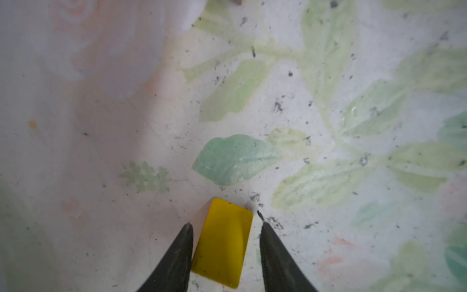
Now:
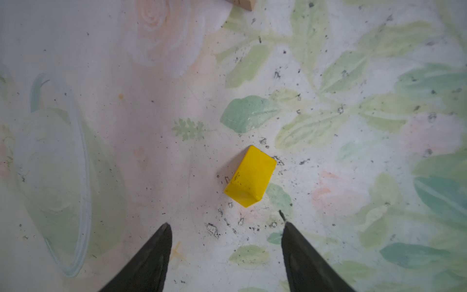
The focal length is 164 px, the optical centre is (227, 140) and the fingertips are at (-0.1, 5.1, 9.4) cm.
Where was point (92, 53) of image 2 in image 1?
out of view
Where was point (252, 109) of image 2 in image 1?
[240, 153]
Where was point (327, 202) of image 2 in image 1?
[337, 273]
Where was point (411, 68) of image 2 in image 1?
[463, 111]
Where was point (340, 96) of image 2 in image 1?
[365, 143]
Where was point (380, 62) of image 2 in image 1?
[424, 99]
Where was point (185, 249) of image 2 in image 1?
out of view
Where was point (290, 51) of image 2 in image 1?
[298, 74]
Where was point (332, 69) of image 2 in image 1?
[357, 105]
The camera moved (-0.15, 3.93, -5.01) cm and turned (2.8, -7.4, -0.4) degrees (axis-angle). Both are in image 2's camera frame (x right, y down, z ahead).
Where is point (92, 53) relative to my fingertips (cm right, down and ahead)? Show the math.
Match in image 1: out of view, so can't triangulate
Depth ≈ 17.7 cm
Right of the camera ≈ -14.6 cm
Down from the camera ≈ -8.8 cm
Offset = (right, down, depth) − fingertips = (-14.6, -8.8, 17.7) − (-0.1, 5.1, 9.4) = (-14.5, -13.9, 8.3) cm
Between the fingers? no
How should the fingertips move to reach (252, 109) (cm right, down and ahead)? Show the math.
Match in image 1: (240, 153)
Lens distortion: small
With the camera's turn undone = (240, 153) rotated by (-2.8, 7.4, 0.4) degrees = (262, 162)
Disparity in y = 162 − 109 = 53 px
Pixels from centre = 162 − 140 = 22 px
Depth = (focal length × move down − pixels from centre × move ahead) ÷ disparity = (164 × 3.93 − 22 × (-5.01)) ÷ 53 = (644.52 − (-110.22)) ÷ 53 = 754.74 ÷ 53 = 14.2 cm
Right of the camera ≈ 2.1 cm
Down from the camera ≈ -2.5 cm
Offset = (right, down, depth) − fingertips = (2.1, -2.5, 14.2) − (-0.1, 5.1, 9.4) = (2.2, -7.6, 4.8) cm
Between the fingers? no
